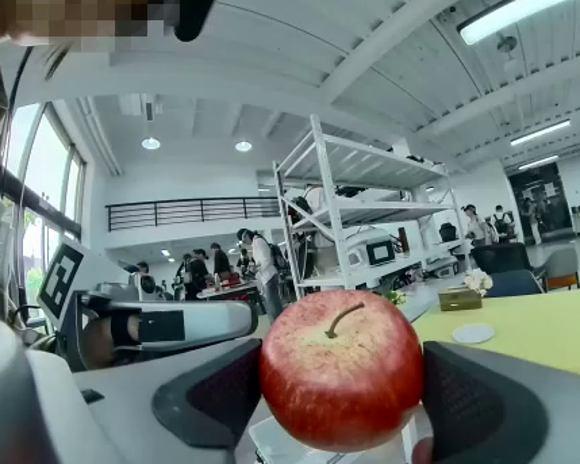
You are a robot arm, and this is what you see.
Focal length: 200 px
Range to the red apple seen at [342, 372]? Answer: 0.06 metres
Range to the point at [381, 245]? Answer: 1.31 metres
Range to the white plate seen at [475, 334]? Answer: 0.48 metres
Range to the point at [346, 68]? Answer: 1.59 metres
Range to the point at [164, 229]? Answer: 6.47 metres
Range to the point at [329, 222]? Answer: 1.74 metres
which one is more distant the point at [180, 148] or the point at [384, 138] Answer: the point at [180, 148]
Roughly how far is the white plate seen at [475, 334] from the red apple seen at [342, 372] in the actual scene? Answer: 0.82 metres
